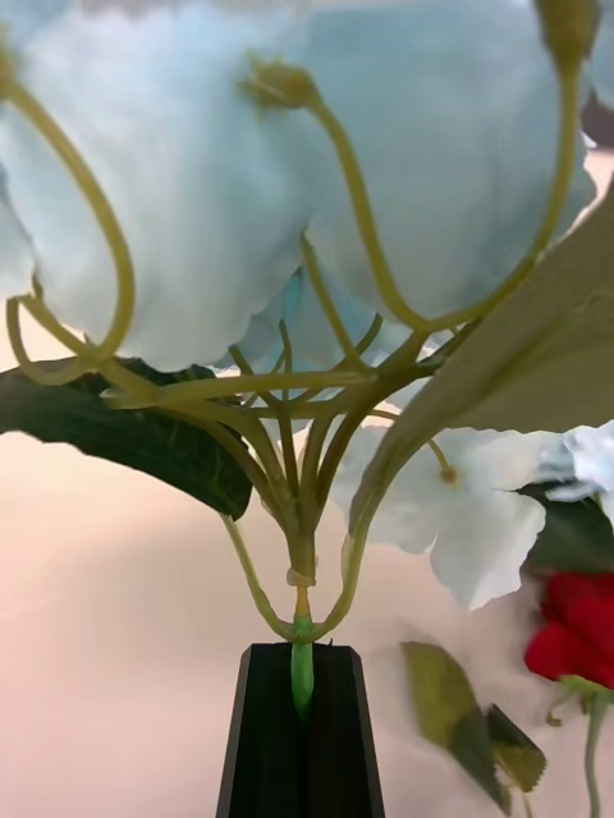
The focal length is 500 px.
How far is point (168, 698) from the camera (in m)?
0.244
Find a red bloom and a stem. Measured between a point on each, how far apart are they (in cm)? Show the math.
Red bloom: at (578, 629), depth ~ 25.2 cm
Stem: at (594, 729), depth ~ 29.9 cm
Difference in the image plane ~ 8.8 cm
Depth difference = 29.9 - 25.2 = 4.7 cm
Distance = sqrt(difference in the image plane**2 + depth difference**2) = sqrt(8.8**2 + 4.7**2) = 10.0 cm
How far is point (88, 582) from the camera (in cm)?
24.5
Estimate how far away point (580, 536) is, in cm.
27.1
